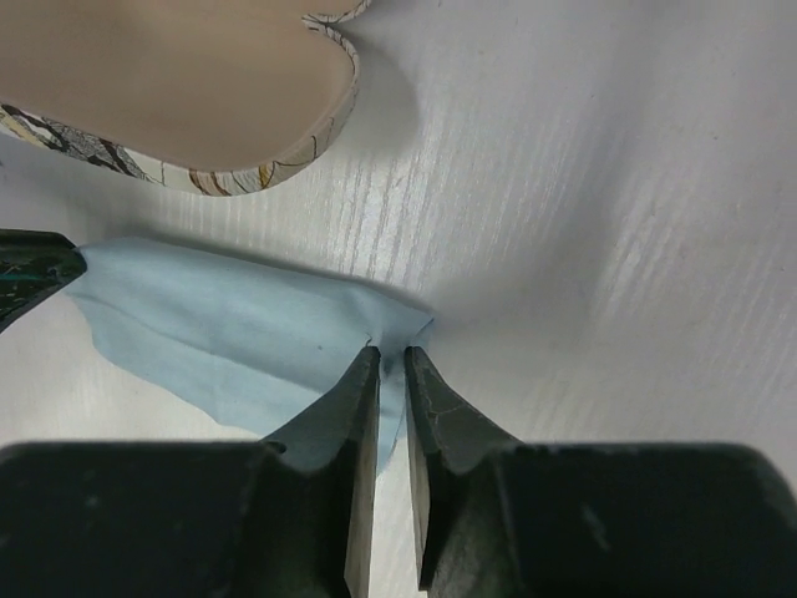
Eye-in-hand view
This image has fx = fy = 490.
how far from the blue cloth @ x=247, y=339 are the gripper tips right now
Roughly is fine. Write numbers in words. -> two inches
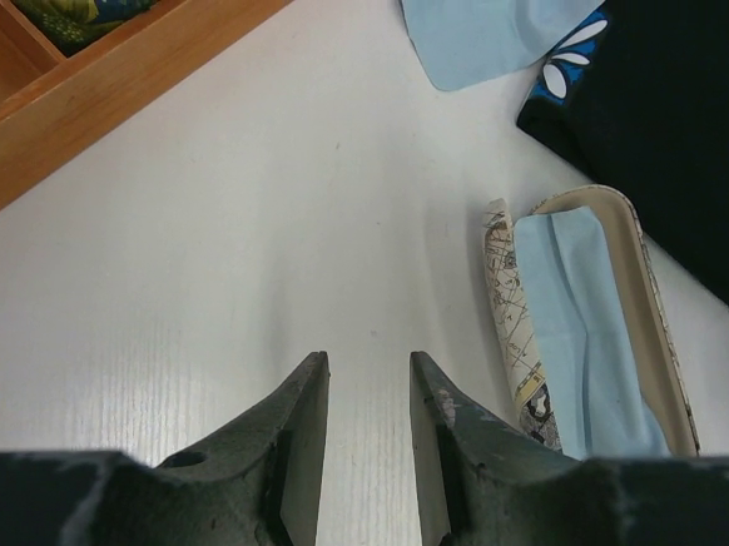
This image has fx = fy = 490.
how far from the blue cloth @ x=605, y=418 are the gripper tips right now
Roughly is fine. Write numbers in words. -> six inches
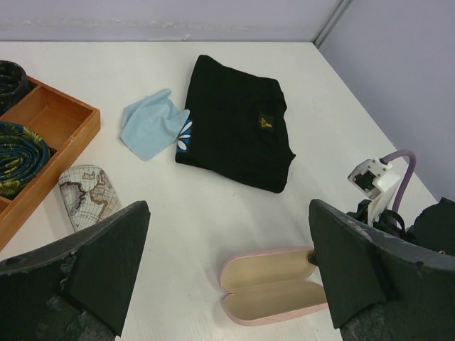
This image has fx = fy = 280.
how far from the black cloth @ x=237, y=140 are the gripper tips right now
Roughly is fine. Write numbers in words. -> fifteen inches
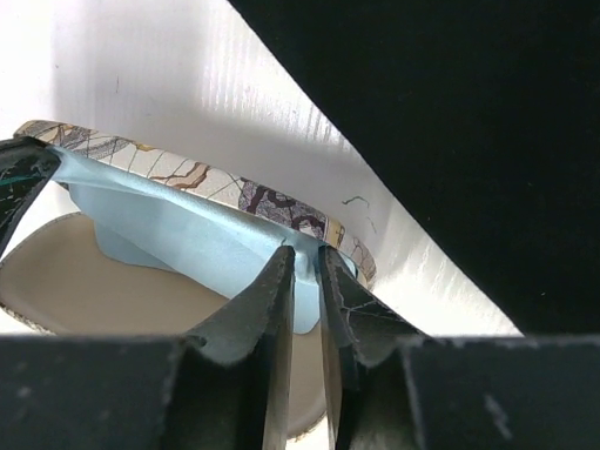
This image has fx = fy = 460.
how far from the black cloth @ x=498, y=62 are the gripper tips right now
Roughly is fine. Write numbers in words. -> three inches
